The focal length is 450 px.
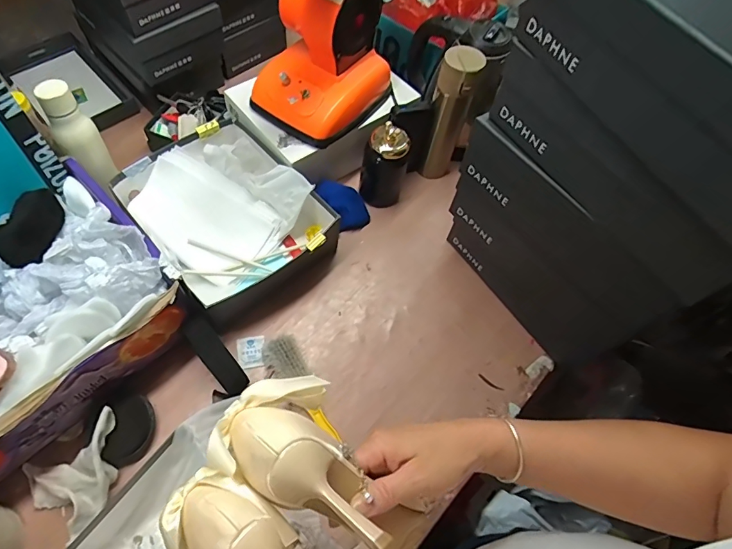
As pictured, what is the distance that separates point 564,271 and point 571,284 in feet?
0.08

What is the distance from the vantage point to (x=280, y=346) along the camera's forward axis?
65.5 centimetres

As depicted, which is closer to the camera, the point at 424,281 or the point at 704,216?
the point at 704,216

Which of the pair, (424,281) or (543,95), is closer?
(543,95)

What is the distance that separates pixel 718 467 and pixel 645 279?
0.17m

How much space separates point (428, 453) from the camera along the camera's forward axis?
0.35 meters

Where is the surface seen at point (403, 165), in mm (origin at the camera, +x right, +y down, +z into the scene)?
(61, -188, 775)

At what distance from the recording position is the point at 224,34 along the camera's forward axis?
87.9 centimetres

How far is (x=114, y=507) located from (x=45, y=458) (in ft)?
0.45

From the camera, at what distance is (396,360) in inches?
27.48

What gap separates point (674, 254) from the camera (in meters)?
0.43

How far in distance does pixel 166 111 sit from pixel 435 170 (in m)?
0.55

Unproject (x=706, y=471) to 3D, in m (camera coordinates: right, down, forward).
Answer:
(0.253, 0.148, 0.361)

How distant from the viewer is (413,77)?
0.90m

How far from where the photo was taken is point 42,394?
0.48m

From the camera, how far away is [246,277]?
723 millimetres

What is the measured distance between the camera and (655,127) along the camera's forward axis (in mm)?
375

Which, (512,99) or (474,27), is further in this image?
(474,27)

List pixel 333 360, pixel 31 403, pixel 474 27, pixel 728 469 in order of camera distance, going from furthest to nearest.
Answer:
pixel 474 27 > pixel 333 360 > pixel 31 403 > pixel 728 469

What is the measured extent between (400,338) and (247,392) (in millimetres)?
397

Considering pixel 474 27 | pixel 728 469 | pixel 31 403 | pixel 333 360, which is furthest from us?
pixel 474 27

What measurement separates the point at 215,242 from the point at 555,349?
0.57 metres

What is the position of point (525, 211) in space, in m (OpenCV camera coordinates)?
(0.193, -0.077, 0.571)
